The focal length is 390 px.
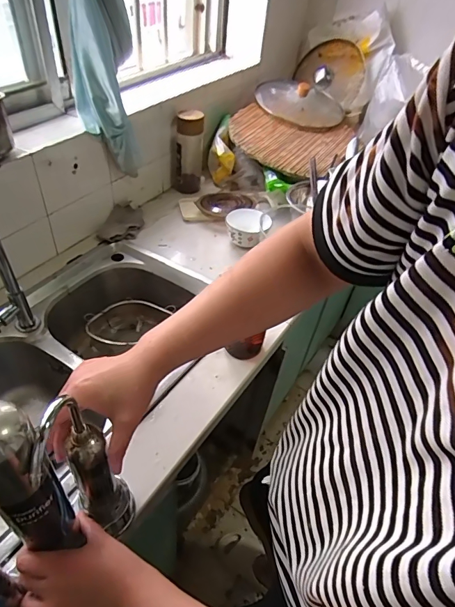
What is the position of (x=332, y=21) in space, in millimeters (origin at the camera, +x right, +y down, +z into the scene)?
(336, -924, 1476)

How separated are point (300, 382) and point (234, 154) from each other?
0.915 m

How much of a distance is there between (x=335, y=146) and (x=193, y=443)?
3.216 feet

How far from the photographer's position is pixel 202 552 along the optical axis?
112.8 cm

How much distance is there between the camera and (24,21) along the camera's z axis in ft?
2.747

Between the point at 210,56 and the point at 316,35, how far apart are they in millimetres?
393

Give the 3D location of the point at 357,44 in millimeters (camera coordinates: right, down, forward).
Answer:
(407, -820, 1432)

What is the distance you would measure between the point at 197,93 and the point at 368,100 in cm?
61.4

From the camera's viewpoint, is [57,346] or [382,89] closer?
[57,346]

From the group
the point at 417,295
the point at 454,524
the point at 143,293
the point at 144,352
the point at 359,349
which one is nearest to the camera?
the point at 454,524

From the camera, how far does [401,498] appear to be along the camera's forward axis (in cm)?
23.8

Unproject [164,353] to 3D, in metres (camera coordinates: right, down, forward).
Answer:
(-0.067, 0.054, 0.403)

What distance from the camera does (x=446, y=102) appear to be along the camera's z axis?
25.4 centimetres

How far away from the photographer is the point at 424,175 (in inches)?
10.69

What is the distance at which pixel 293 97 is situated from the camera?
1326 millimetres

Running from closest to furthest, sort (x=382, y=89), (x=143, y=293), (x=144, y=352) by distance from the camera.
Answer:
(x=144, y=352) < (x=143, y=293) < (x=382, y=89)

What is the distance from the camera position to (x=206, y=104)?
121.9 cm

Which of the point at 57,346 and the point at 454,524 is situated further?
the point at 57,346

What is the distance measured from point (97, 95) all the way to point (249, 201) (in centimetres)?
43.7

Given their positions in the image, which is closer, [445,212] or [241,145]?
[445,212]

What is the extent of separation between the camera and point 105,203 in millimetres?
1004

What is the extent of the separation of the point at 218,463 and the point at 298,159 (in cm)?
91.3

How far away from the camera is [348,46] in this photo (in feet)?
4.714
